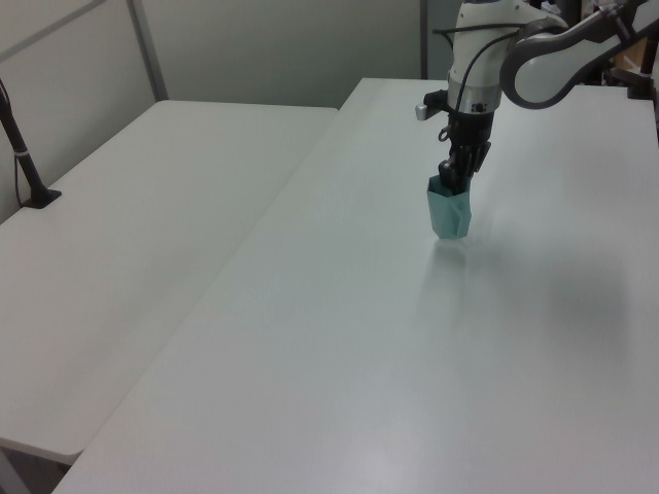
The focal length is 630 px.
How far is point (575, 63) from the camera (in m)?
0.857
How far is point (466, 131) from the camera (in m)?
1.049
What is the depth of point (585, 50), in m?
0.846
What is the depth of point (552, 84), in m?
0.872
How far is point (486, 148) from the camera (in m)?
1.140
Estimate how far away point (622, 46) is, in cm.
83.9
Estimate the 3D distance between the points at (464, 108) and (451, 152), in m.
0.089
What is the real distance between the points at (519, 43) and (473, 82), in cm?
10.6
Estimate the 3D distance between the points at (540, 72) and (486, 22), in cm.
12.5
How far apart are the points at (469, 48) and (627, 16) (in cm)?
22.5
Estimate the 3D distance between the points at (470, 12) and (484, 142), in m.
0.269
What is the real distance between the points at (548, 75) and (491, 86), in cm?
13.6
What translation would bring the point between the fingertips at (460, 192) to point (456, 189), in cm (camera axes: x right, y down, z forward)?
-1.1, -0.4, -1.7
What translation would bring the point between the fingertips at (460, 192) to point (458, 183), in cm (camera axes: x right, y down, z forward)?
-1.0, -1.4, -3.1
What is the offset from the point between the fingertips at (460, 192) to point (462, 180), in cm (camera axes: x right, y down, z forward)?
-0.4, -1.9, -3.9
